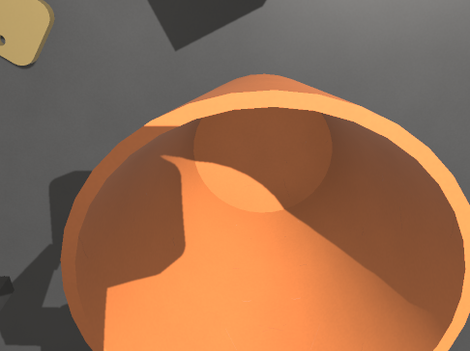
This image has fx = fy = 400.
Looking through the camera, the cup @ <270, 246> is about 15.6 centimetres away.
The key @ <14, 7> appears at a camera distance of 14.3 centimetres.
Looking at the surface at <430, 246> and the surface at <29, 44>, the one further back is the surface at <29, 44>.
The z-distance from the camera to the surface at <204, 325> is 12.3 centimetres.
From where the picture was taken, the surface at <78, 19> is about 14.7 centimetres away.
